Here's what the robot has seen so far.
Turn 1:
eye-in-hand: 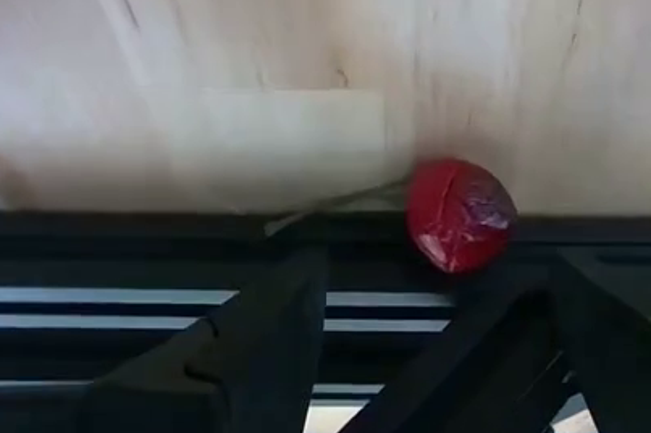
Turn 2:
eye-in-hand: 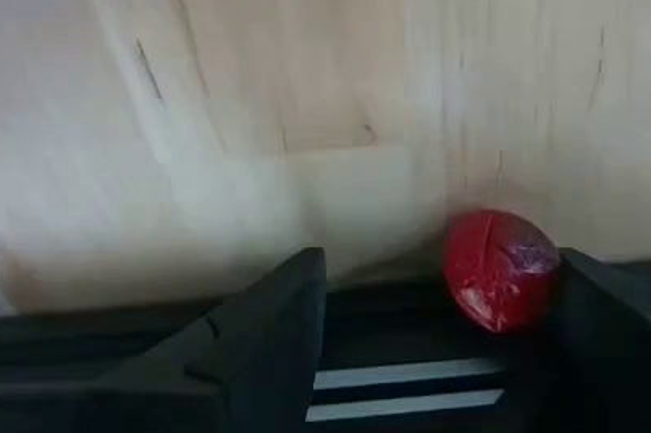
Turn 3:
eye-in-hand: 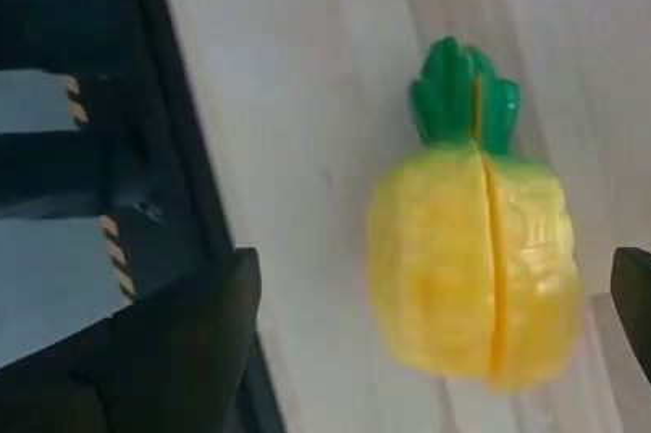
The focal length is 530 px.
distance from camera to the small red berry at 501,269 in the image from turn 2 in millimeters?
around 97 mm
